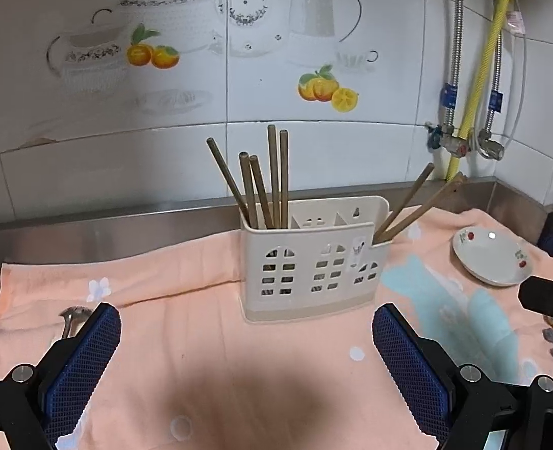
Operator: Has the small white plate at (490, 258) got more than 20 cm of space between it and the camera?
Robot: yes
Operator: I need the actual distance from the spot at (77, 240) to the peach towel at (218, 399), not the on-screen one.
Robot: 28.3 cm
Operator: farther from camera: the spot at (273, 14) or the peach towel at (218, 399)?
Robot: the spot at (273, 14)
